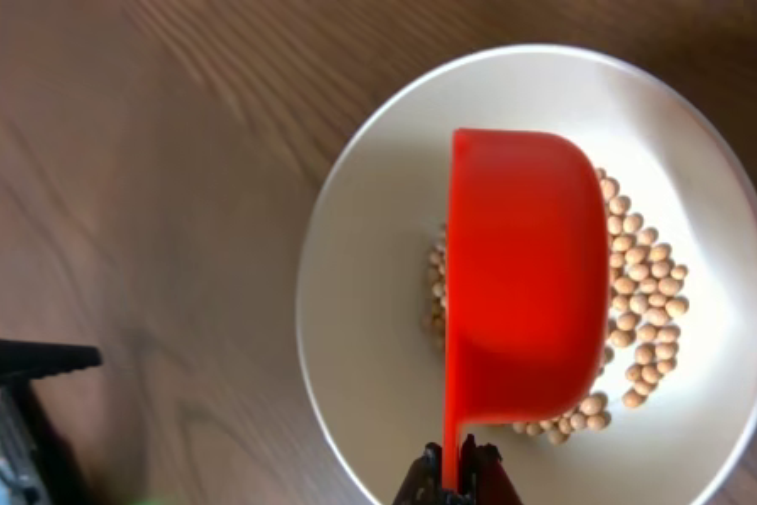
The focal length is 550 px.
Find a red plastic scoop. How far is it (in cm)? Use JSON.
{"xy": [525, 278], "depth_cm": 9.2}
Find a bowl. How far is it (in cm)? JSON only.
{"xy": [617, 485], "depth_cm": 18.7}
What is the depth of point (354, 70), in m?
0.34
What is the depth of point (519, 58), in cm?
17.2
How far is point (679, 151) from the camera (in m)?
0.15
